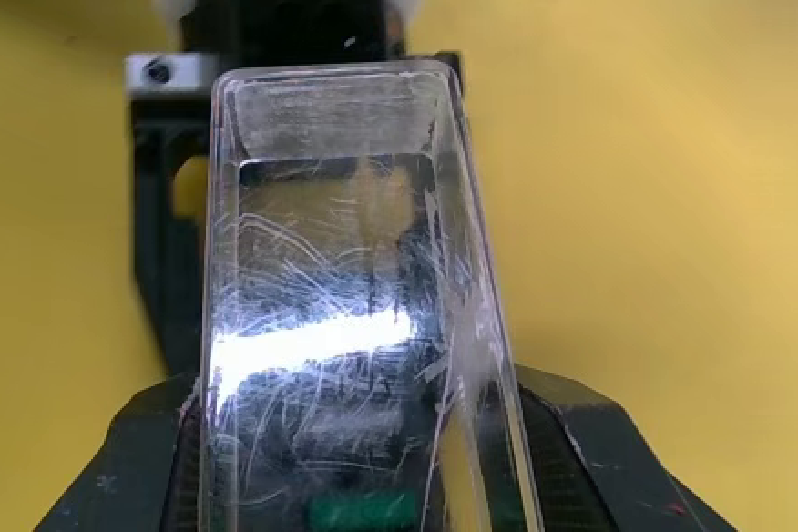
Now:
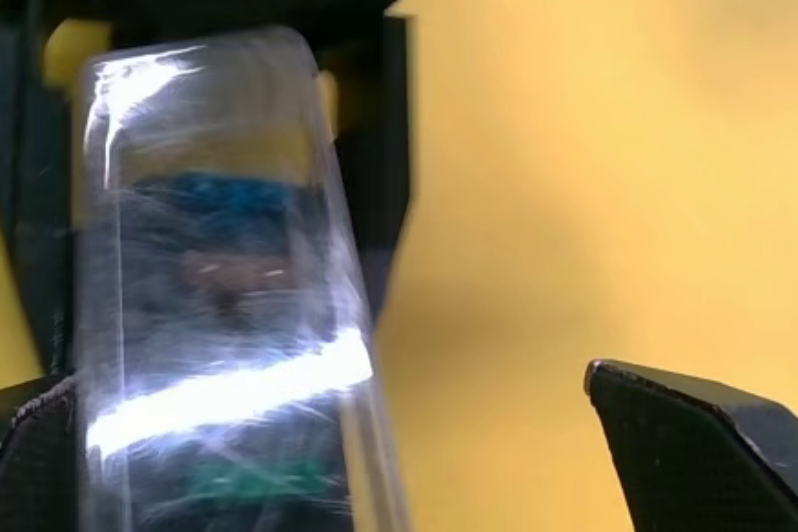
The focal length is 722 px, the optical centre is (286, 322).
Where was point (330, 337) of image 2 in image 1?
moved
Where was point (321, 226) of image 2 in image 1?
moved
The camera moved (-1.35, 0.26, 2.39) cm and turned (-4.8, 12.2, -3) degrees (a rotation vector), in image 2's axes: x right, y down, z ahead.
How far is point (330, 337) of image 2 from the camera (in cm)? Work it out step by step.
Same point in image 1: it moved, so can't triangulate
Depth by eye ≈ 11.2 cm
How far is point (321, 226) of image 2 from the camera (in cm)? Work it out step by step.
Same point in image 1: it moved, so can't triangulate
Depth by eye ≈ 12.1 cm
